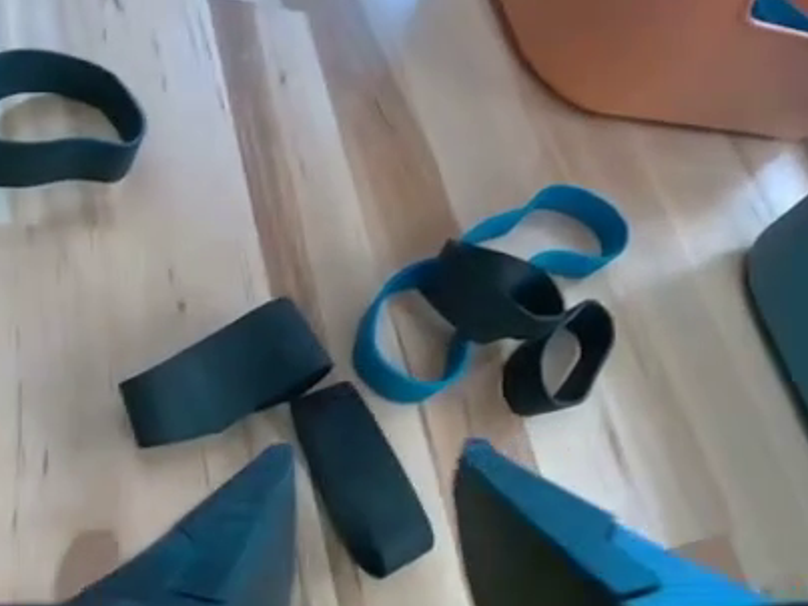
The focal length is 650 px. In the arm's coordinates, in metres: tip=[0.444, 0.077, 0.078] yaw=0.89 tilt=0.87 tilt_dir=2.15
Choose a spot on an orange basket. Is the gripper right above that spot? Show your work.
Orange basket: pixel (674, 59)
Where the gripper would land: (255, 551)
Error right in the image ≈ 0.178 m
Error up in the image ≈ 0.227 m
Image right, in the arm's axes = (cos(yaw), sin(yaw)) = (cos(0.89), sin(0.89)) = (0.629, 0.777)
Image up, in the arm's axes = (-sin(yaw), cos(yaw)) = (-0.777, 0.629)
Move = error right × image right + error up × image up = 0.178 × (0.629, 0.777) + 0.227 × (-0.777, 0.629) = (-0.064, 0.281) m
New position = tip + move = (0.444, 0.077) + (-0.064, 0.281) = (0.380, 0.358) m
Distance to move = √((-0.064)² + 0.281²) = 0.288 m
Lined up (within 0.02 m)? 0.288 ≥ 0.02, so no
